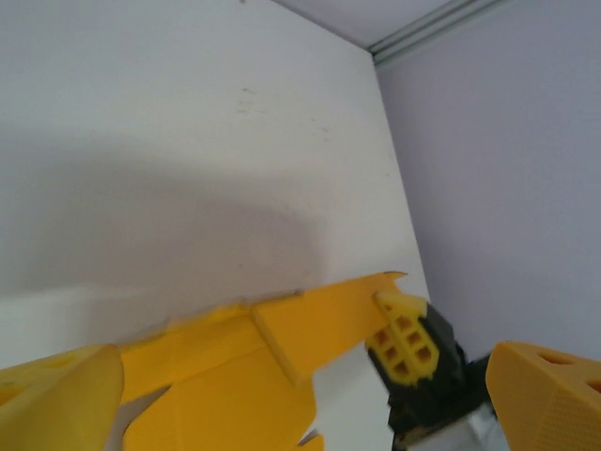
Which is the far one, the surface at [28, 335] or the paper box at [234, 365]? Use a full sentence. Of the surface at [28, 335] and the paper box at [234, 365], the camera is farther from the paper box at [234, 365].
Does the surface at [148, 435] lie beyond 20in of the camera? no
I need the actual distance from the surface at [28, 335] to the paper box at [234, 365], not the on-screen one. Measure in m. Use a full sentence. distance from the surface at [28, 335] to the paper box at [234, 365] is roughly 0.157m
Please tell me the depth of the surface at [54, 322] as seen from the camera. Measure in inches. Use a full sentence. The distance between the lens and the surface at [54, 322] is 8.8in.
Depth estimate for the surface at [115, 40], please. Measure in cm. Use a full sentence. The range from the camera to the surface at [115, 40] is 29.2cm.
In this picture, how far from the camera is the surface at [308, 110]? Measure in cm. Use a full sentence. The camera sees the surface at [308, 110] at a depth of 49.1cm.
